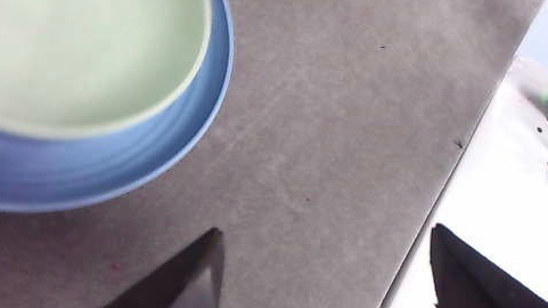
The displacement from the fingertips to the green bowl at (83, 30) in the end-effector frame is 14 cm left, 2 cm up and 18 cm forward.
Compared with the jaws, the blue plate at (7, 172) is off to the left.
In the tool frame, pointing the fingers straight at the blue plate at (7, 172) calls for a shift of 15 cm left and 4 cm down.
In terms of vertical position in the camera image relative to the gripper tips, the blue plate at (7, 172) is further up.
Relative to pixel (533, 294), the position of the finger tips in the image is higher.
